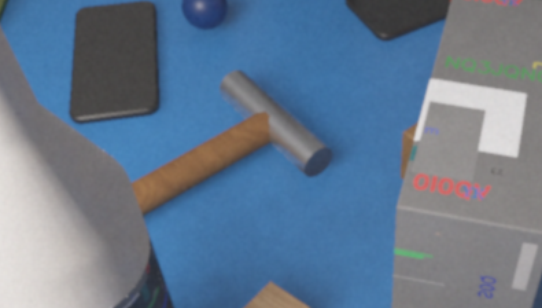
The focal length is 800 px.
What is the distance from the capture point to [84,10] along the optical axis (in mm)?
744

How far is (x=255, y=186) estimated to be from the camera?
0.599 meters

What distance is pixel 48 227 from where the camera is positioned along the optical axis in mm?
323

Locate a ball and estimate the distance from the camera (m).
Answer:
[205,6], 0.697 m

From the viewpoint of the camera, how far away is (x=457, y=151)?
317mm

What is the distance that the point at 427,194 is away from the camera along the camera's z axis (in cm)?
30.3

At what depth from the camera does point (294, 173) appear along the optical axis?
0.604 metres

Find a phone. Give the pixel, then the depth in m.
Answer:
[114, 62], 0.693 m

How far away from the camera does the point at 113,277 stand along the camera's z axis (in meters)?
0.350
